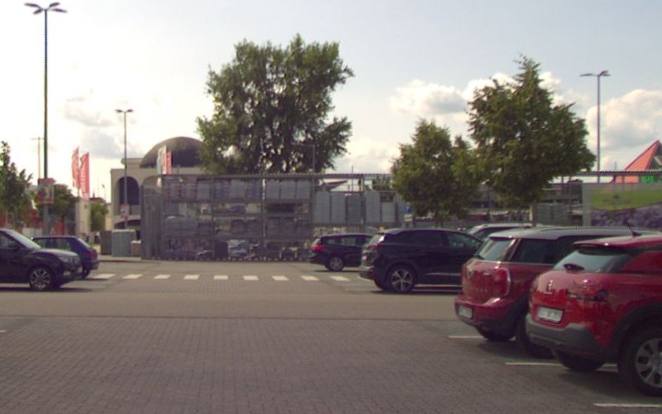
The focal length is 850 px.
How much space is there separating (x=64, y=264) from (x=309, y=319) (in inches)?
333

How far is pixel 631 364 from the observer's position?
8457 mm

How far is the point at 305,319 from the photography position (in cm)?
1526

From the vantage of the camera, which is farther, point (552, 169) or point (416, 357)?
point (552, 169)

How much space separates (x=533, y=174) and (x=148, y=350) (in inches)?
622

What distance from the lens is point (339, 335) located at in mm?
12968

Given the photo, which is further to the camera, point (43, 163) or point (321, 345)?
point (43, 163)

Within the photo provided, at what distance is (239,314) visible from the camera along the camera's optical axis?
15.6 meters

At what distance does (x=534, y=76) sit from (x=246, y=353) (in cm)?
1693

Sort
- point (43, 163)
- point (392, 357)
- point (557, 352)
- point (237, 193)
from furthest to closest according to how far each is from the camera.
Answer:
point (237, 193)
point (43, 163)
point (392, 357)
point (557, 352)

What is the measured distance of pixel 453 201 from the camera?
3615 centimetres

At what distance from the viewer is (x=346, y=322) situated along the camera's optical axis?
14939 millimetres

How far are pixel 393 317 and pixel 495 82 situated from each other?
1098 centimetres

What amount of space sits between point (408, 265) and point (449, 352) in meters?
10.3

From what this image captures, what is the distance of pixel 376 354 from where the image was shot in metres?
10.9

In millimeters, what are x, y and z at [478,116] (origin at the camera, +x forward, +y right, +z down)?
(25356, 4037, -2480)

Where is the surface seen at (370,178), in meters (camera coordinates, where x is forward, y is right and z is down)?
(48.20, 1.98, -1.51)

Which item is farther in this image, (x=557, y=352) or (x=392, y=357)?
(x=392, y=357)

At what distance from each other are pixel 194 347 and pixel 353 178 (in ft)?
123

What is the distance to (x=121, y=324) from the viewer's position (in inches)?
542

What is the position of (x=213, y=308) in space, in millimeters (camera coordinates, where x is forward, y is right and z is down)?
(16695, -2330, 1948)

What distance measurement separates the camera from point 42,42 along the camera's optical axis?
39.8 metres

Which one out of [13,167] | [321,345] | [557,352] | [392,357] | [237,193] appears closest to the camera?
[557,352]
